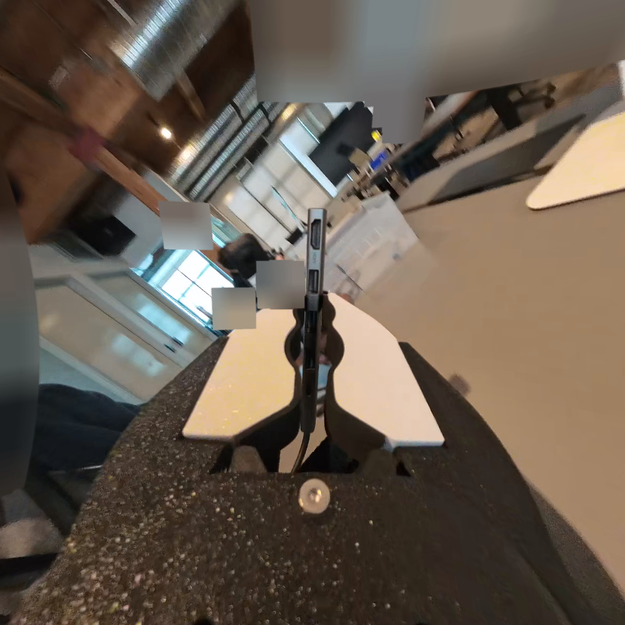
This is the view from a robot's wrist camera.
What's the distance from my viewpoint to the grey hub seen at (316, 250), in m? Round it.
~0.12 meters
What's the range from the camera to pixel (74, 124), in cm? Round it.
~245 centimeters
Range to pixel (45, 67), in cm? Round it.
~229 centimeters
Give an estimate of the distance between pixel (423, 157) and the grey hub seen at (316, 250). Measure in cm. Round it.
~358 centimeters
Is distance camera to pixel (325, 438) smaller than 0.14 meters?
No
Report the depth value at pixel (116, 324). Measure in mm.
~2962 millimeters
